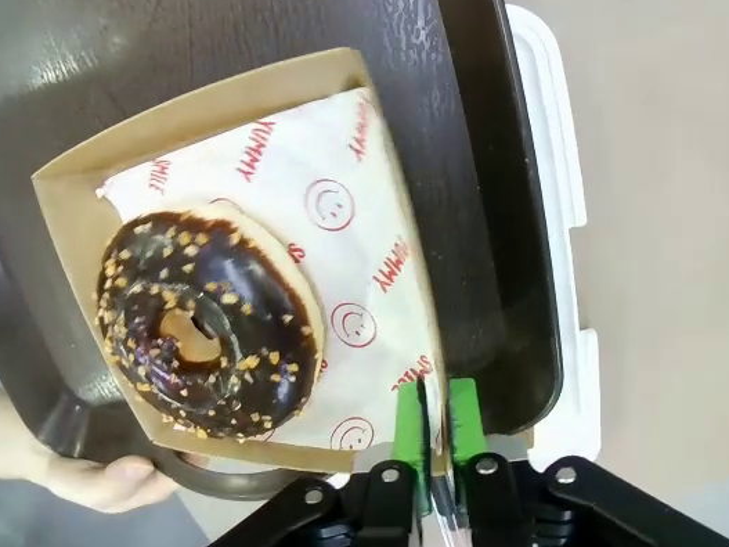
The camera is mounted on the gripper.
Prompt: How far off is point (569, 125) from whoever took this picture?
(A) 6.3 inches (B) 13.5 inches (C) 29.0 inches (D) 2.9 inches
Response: (B) 13.5 inches

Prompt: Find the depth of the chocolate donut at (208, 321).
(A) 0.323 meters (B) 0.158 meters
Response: (B) 0.158 meters

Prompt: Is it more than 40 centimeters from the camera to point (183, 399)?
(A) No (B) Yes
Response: (A) No

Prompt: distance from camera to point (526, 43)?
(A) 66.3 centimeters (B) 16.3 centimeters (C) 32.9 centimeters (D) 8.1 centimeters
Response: (C) 32.9 centimeters

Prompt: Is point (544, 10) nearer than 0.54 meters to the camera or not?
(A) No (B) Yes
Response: (B) Yes

